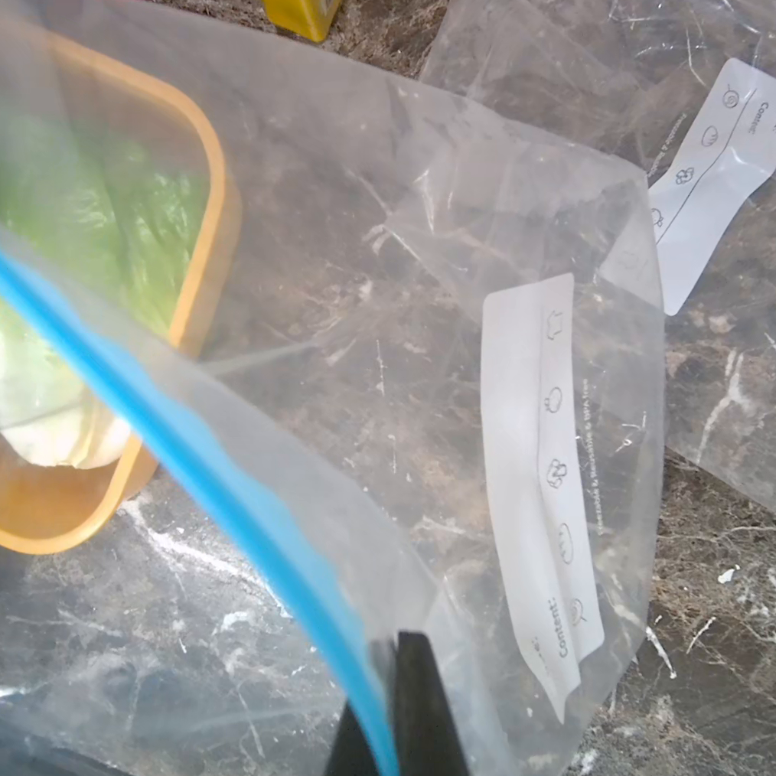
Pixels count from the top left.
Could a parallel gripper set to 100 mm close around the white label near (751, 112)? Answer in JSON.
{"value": true}
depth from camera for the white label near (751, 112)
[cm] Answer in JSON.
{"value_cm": 31.3}
